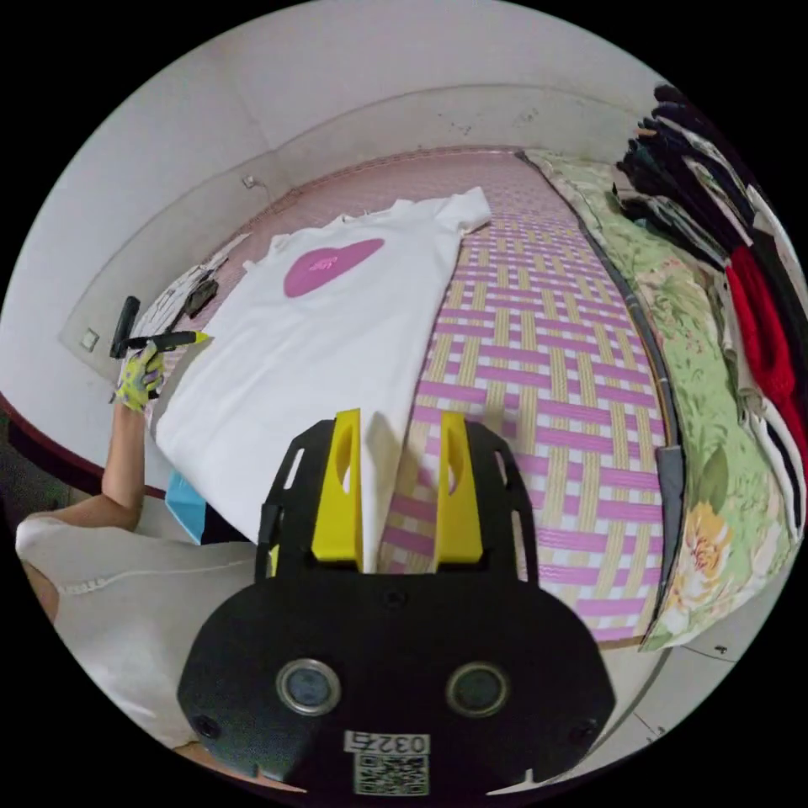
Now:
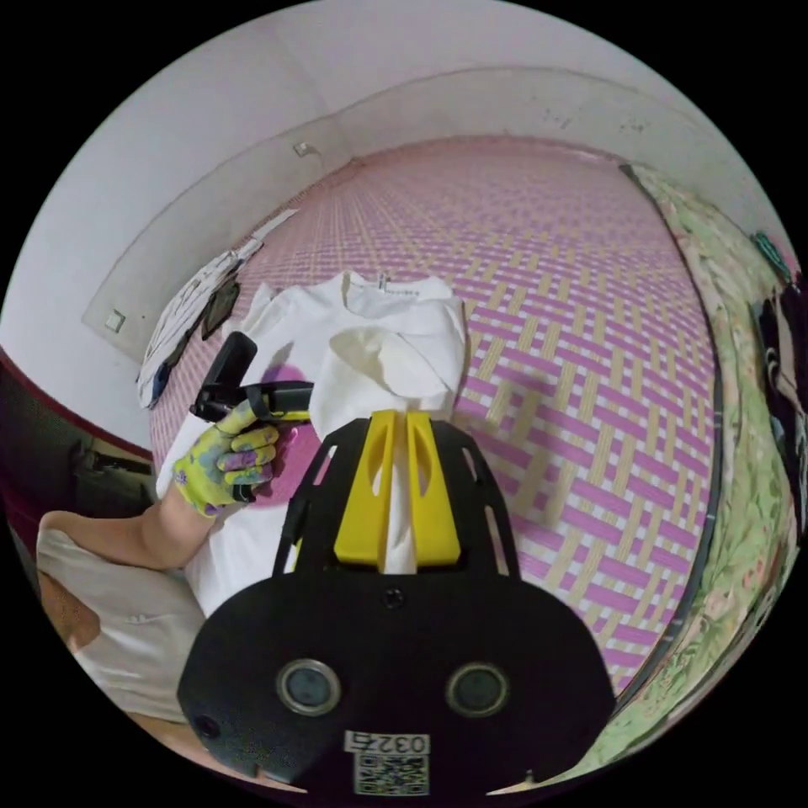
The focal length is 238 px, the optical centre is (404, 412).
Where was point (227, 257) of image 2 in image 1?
[197, 270]
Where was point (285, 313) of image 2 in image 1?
[282, 264]
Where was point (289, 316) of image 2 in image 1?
[286, 264]
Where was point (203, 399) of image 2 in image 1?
moved
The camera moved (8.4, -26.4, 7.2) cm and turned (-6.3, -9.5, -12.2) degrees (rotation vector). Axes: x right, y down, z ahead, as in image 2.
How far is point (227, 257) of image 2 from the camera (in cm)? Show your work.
In image 1: (197, 270)
Lens distortion: too large to triangulate
Depth by eye ≈ 69.1 cm
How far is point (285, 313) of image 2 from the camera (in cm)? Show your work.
In image 1: (282, 264)
Lens distortion: too large to triangulate
Depth by eye ≈ 37.5 cm
